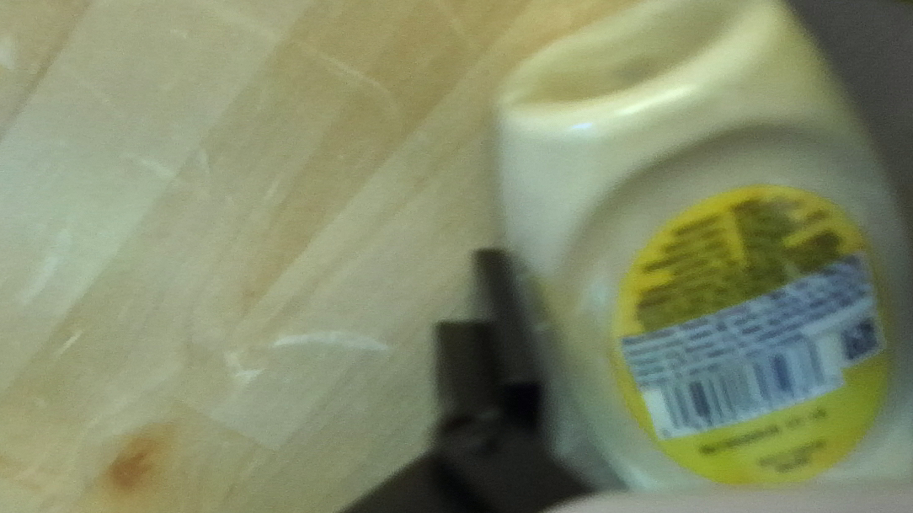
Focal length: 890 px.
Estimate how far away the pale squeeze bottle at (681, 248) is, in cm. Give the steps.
Physical span ≈ 5.8 cm
Endpoints: (518, 273), (900, 215)
Apparent span = sqrt((900 - 518)^2 + (273 - 215)^2) = 386 px
Distance = focal length * physical span / apparent span = 890 * 5.8 / 386 = 13.4 cm
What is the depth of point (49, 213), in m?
0.164
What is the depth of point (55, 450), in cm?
19.6
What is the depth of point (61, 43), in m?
0.147
